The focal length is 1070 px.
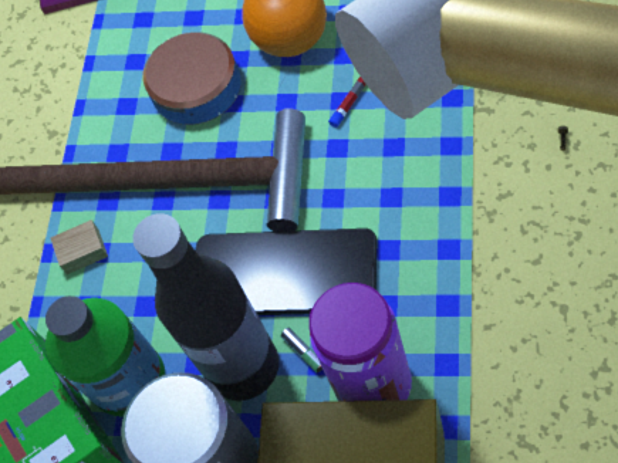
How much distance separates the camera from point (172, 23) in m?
1.050

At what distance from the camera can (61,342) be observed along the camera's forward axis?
0.778 m

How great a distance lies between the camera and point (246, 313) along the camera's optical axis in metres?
0.765

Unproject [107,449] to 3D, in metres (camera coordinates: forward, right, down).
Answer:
(0.814, -0.150, 0.162)

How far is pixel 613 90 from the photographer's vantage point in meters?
0.372

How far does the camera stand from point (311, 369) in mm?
858

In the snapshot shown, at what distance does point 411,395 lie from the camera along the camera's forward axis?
0.833 metres

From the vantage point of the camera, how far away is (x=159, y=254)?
2.173 feet

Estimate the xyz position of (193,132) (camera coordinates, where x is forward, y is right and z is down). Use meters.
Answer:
(0.985, -0.105, -0.090)

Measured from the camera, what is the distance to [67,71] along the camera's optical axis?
1.046m

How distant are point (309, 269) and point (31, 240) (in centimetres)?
25.5
